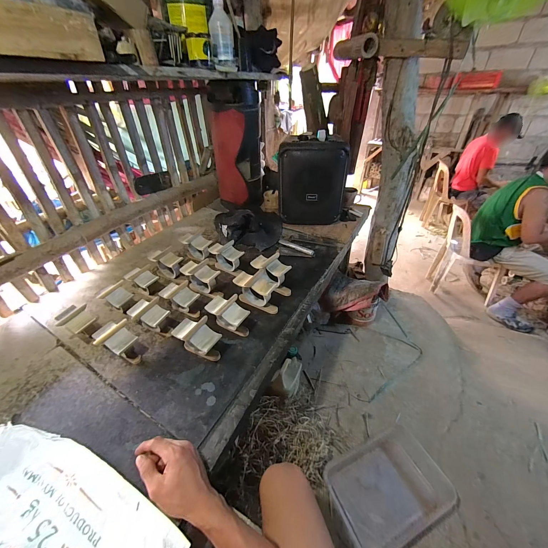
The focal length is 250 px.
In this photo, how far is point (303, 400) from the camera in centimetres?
104.8

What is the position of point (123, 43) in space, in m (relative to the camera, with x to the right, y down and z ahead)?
(-0.349, -0.533, 0.581)

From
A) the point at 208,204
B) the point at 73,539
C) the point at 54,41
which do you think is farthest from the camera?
the point at 208,204

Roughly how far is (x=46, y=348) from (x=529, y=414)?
173.6cm

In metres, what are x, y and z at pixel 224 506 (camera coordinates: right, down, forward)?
(-0.072, 0.340, 0.367)

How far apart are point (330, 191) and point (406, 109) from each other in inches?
17.30

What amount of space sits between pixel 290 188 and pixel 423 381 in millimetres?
1046

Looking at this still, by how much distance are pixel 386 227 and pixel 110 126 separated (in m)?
1.241

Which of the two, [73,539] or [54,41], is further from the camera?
[54,41]

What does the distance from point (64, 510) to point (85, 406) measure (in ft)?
0.606

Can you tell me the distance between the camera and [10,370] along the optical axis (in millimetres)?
631

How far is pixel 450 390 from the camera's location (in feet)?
3.634

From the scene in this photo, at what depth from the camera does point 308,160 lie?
0.968 metres

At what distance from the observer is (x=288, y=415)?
89.8 cm

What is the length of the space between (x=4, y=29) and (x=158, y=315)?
563 millimetres

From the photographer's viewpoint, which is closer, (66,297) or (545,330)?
(66,297)

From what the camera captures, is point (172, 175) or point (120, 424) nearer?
point (120, 424)

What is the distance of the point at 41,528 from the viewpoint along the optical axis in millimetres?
380

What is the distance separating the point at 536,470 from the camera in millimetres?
883

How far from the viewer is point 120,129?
90.0 centimetres

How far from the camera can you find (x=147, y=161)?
3.346 feet

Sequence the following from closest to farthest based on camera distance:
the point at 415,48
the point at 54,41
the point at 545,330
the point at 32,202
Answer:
1. the point at 54,41
2. the point at 32,202
3. the point at 415,48
4. the point at 545,330

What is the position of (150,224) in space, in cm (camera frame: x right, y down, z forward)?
(-54.7, -21.8, 110.9)
